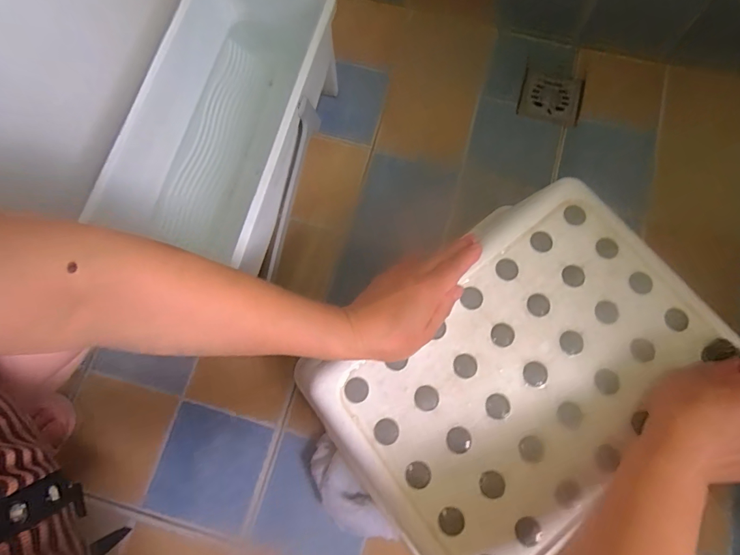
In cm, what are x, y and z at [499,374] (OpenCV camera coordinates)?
(11.3, 8.3, 34.3)

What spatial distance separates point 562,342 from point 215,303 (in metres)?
0.28

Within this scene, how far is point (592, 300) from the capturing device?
35.0cm

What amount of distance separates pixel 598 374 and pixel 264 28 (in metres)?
0.63

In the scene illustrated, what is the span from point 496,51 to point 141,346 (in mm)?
720

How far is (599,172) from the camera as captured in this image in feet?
2.02

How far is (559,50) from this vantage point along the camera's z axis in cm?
65.4

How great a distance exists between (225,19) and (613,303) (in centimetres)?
61.9

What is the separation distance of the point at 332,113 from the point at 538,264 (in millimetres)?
456

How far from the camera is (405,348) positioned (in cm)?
32.2

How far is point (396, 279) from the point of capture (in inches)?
13.40

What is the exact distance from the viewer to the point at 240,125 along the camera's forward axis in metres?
0.62

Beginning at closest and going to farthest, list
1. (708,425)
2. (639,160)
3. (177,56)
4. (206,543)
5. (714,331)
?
1. (708,425)
2. (714,331)
3. (177,56)
4. (206,543)
5. (639,160)

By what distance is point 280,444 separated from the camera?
0.57 metres

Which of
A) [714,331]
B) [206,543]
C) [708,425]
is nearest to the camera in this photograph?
[708,425]

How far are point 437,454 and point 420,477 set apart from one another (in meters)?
0.02

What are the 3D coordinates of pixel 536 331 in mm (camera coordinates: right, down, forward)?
(148, 47, 348)

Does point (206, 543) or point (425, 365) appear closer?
point (425, 365)

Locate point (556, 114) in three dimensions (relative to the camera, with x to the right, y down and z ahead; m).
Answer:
(0.315, -0.275, 0.646)

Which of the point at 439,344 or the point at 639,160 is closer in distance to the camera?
the point at 439,344

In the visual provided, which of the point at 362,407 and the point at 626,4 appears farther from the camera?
the point at 626,4

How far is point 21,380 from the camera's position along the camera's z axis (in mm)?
340

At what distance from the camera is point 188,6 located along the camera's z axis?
1.649ft
